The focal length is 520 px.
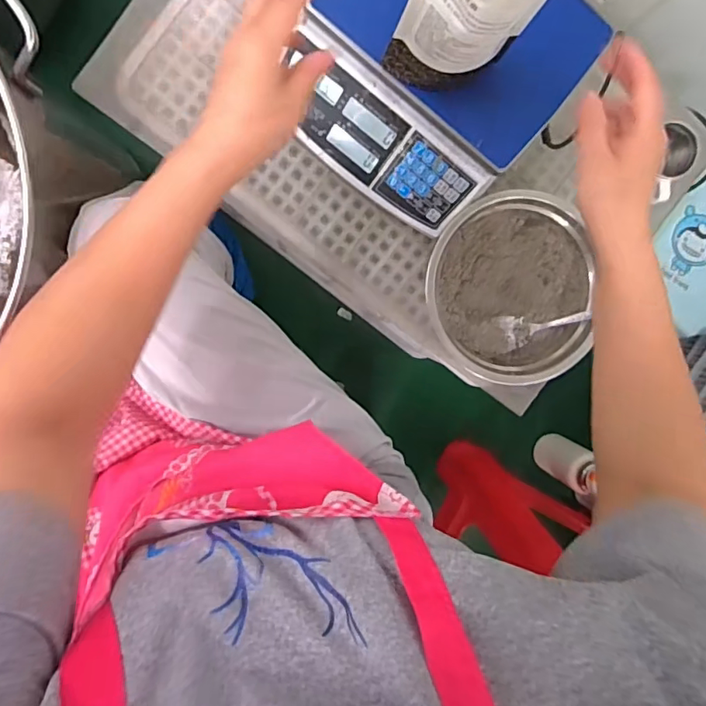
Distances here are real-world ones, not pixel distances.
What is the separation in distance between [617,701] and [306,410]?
37.7cm

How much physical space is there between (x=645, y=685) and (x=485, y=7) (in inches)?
16.01

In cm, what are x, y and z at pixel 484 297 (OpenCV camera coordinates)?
(16.7, -7.0, 66.4)

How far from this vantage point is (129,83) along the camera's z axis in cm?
60.6

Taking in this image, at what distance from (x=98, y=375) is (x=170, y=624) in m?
0.150

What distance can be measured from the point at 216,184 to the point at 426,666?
30.6cm

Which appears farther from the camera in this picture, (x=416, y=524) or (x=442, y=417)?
(x=442, y=417)

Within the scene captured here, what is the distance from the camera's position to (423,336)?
668mm

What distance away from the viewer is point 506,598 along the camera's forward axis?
0.254 m

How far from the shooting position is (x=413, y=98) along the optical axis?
21.65 inches

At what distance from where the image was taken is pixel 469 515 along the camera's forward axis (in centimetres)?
93.3

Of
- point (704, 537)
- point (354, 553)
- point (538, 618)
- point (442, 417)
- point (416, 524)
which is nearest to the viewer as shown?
point (538, 618)

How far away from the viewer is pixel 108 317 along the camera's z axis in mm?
318

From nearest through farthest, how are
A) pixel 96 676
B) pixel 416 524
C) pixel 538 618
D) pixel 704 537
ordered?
pixel 96 676
pixel 538 618
pixel 416 524
pixel 704 537

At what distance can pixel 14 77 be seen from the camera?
0.472 meters

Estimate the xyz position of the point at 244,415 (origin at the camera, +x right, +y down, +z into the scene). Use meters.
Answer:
(-0.111, 0.064, 0.537)

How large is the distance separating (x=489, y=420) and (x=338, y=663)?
0.888m

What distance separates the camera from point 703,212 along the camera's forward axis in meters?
0.859

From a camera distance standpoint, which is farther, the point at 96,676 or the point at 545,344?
the point at 545,344

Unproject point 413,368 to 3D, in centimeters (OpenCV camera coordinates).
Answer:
(12.6, 3.3, 109.5)

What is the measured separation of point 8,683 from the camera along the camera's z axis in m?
0.207

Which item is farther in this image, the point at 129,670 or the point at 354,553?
the point at 354,553

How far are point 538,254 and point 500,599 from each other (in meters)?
0.488
